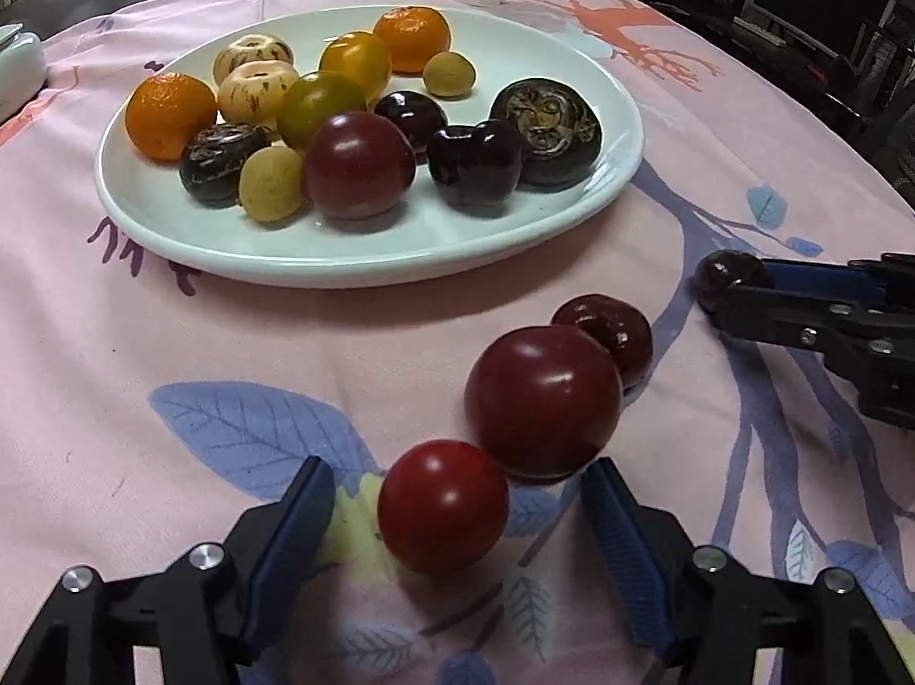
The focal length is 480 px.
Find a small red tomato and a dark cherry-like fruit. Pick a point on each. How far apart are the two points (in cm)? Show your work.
Small red tomato: pixel (446, 494), depth ≈ 9.7 cm
Dark cherry-like fruit: pixel (545, 385), depth ≈ 10.5 cm
Offset in the image plane ≈ 3.1 cm
Depth offset = 10.5 - 9.7 = 0.8 cm
Total distance = √(offset in the image plane² + depth offset²) = √(3.1² + 0.8²) = 3.2 cm
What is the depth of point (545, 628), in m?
0.10
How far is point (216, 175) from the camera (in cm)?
15.7
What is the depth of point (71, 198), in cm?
18.1
